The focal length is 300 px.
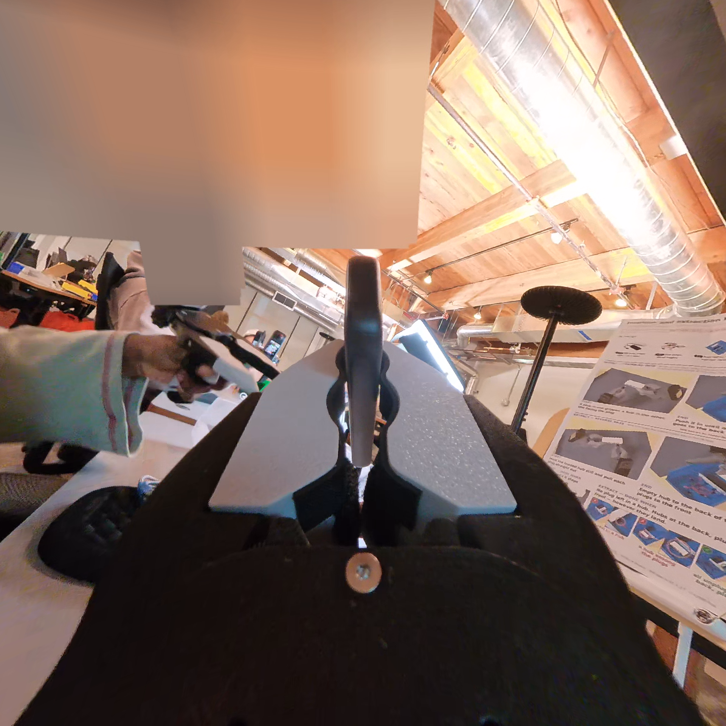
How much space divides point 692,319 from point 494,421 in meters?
0.687

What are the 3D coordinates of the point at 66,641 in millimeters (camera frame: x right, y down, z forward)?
(-182, 171, 187)

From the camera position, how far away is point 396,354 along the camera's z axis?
0.115 meters

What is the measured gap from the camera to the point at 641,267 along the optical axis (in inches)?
112.41

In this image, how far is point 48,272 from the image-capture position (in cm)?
367.8

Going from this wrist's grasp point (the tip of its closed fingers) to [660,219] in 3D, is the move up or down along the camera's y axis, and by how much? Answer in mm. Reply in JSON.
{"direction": "up", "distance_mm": 876}

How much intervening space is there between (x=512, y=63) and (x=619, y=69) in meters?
1.096

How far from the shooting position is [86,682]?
4.1cm

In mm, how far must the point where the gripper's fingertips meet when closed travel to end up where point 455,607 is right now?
109

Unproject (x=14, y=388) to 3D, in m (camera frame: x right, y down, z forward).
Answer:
(-0.340, 0.025, 0.298)

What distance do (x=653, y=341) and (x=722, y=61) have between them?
1.786 metres

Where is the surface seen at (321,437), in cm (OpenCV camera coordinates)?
(-1.1, 1.9, 8.0)

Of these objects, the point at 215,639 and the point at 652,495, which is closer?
the point at 215,639

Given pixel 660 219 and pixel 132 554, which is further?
pixel 660 219

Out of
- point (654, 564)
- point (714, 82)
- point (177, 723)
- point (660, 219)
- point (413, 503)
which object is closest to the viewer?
point (177, 723)

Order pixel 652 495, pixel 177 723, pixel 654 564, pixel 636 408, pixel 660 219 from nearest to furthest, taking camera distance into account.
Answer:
pixel 177 723 → pixel 654 564 → pixel 652 495 → pixel 636 408 → pixel 660 219

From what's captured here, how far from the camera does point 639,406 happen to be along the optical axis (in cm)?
48.5

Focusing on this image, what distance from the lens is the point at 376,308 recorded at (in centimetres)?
8.9

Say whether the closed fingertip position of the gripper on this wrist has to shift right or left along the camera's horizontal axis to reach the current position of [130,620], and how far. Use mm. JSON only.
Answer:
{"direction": "left", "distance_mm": 36}

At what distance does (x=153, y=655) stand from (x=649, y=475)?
57.4 cm

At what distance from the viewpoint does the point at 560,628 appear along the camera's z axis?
0.044 m

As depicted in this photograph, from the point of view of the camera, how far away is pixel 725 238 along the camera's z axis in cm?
240.4

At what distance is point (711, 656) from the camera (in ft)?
3.494

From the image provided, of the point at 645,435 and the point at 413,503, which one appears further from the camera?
the point at 645,435

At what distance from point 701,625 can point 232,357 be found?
1.811 feet

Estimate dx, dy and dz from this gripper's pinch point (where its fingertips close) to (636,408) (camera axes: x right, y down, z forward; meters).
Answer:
(0.436, 0.081, 0.340)

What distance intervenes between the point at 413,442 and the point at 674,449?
54.1 cm
